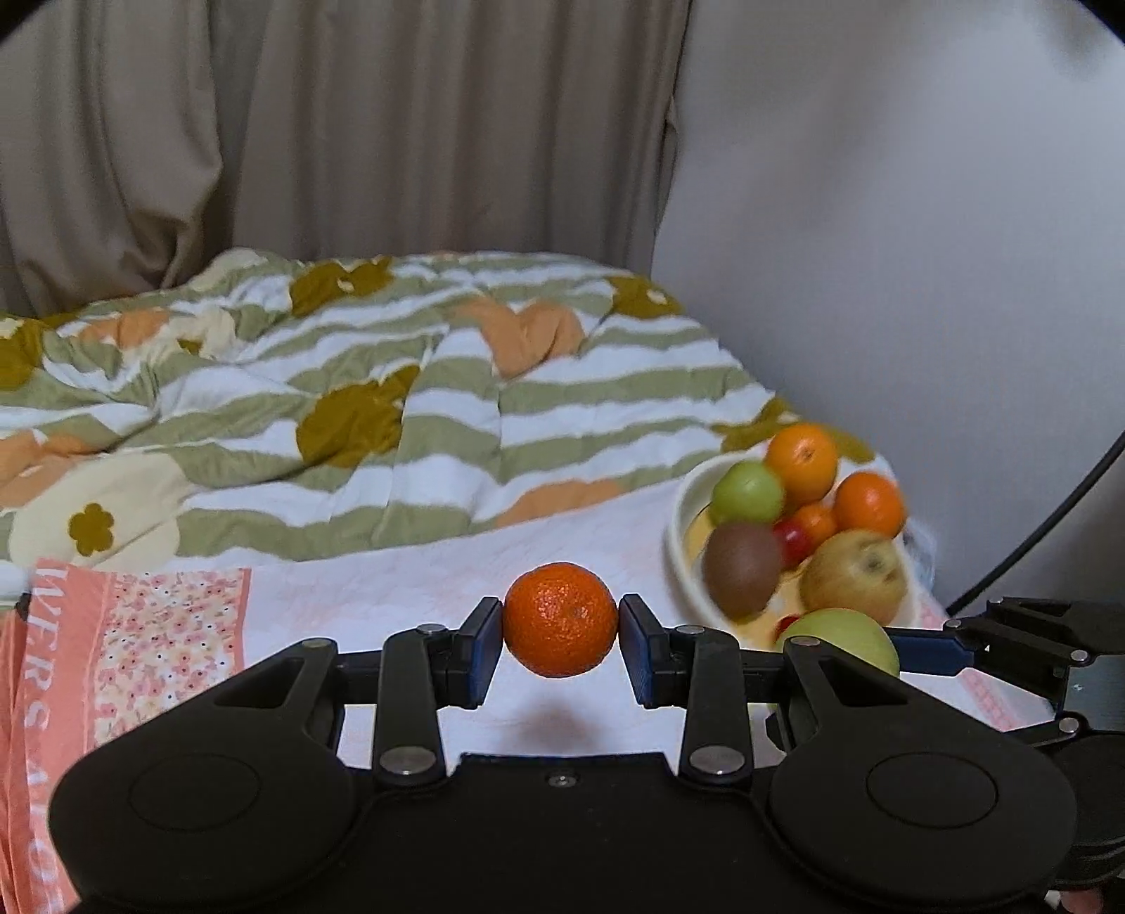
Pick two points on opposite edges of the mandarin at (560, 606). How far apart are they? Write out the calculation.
Real size ≈ 3.4 cm
Endpoints: (560, 562), (560, 678)
Apparent size = 678 - 562 = 116 px
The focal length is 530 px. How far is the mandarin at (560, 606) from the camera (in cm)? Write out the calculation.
Depth = focal length * real size / apparent size = 530 * 3.4 / 116 = 15.5 cm
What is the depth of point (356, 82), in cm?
84.1
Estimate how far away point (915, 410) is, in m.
0.769
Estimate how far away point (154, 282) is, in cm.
88.2
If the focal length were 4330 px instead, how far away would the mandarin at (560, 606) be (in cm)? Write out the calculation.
Depth = focal length * real size / apparent size = 4330 * 3.4 / 116 = 126.9 cm
